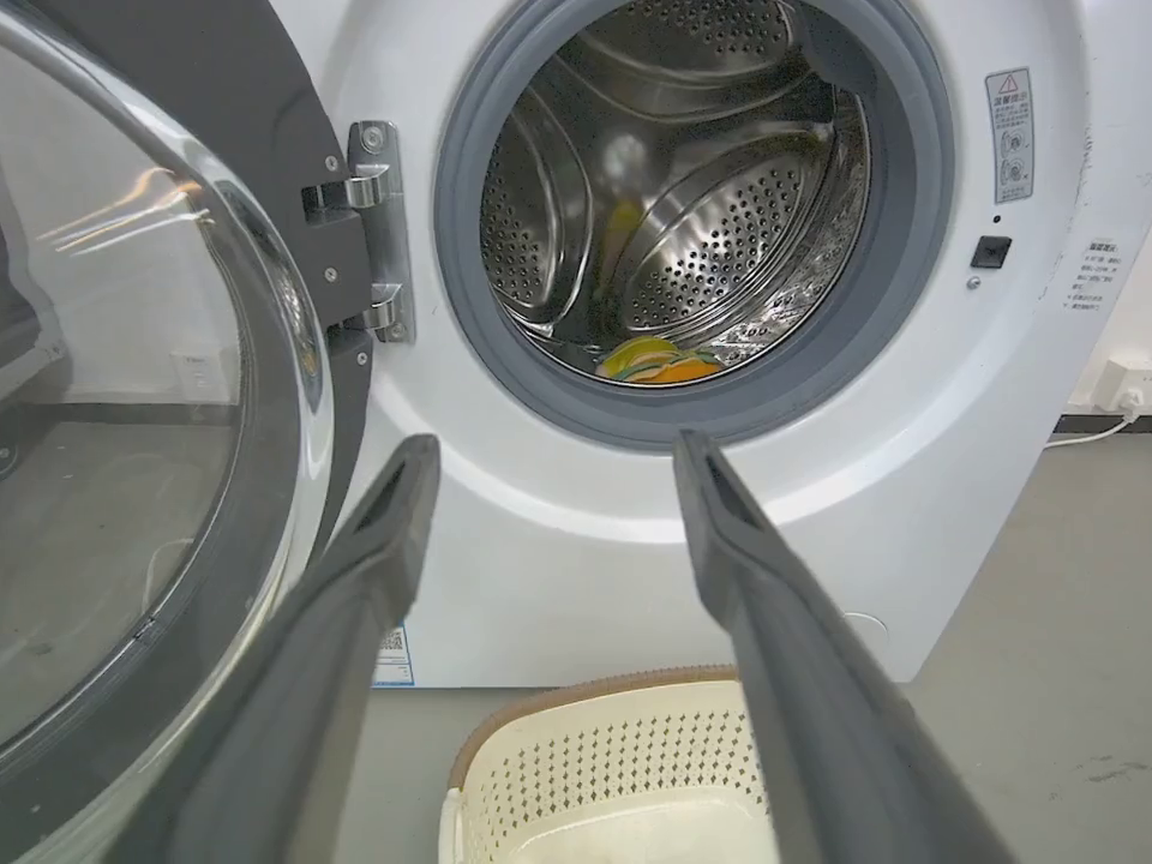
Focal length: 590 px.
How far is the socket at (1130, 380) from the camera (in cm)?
103.2
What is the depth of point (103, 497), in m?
0.262
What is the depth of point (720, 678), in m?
0.479
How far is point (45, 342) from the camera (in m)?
0.219
